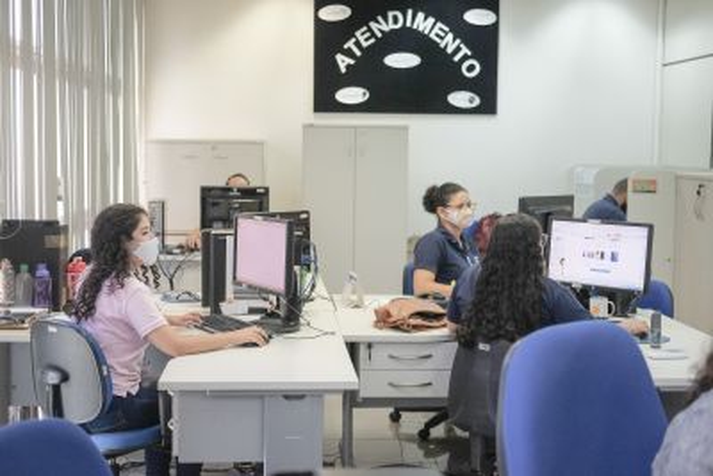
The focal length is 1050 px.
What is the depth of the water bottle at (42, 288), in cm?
472.0
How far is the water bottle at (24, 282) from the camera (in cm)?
472.0
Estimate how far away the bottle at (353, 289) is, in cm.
484.2
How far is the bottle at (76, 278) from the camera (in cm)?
481.9
